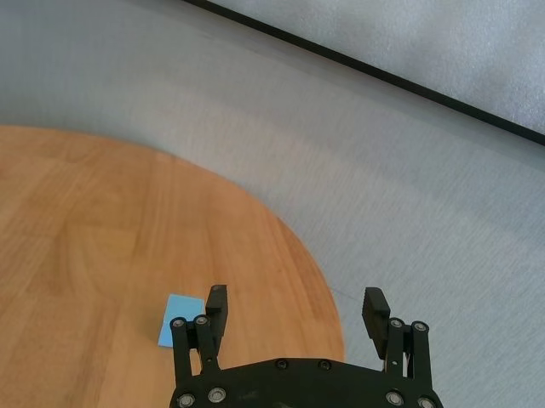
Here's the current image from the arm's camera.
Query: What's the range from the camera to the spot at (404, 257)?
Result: Roughly 21.7 in.
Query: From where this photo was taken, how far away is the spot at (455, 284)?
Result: About 21.4 in.
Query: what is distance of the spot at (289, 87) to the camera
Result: The spot at (289, 87) sits about 19.7 in away.
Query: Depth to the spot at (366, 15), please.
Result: Estimated at 16.5 in.
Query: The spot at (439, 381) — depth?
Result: Estimated at 24.5 in.
